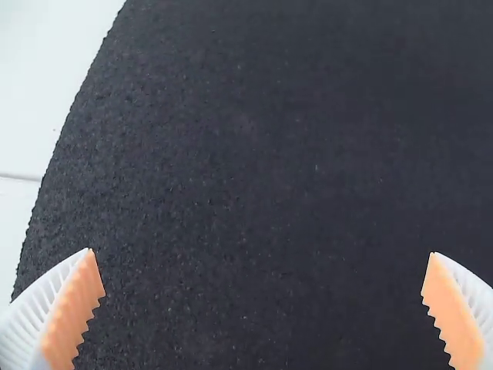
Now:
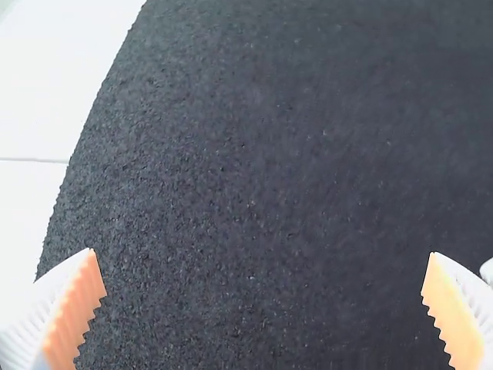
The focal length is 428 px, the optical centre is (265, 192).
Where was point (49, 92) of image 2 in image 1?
[19, 102]
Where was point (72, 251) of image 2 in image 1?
hidden
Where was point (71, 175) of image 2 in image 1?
[44, 199]
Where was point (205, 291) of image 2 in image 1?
[196, 331]
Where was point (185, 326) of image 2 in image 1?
[177, 366]
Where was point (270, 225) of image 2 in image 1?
[263, 263]
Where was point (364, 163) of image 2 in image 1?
[357, 199]
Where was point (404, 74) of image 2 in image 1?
[394, 106]
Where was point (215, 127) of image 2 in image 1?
[201, 155]
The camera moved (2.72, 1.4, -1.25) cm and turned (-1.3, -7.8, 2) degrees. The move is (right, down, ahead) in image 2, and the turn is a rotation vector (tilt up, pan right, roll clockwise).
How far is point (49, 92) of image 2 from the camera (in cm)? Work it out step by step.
In image 1: (19, 102)
Lens distortion: too large to triangulate
Depth ≈ 31.4 cm
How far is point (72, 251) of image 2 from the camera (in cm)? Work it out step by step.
In image 1: hidden, so can't triangulate
Depth ≈ 22.9 cm
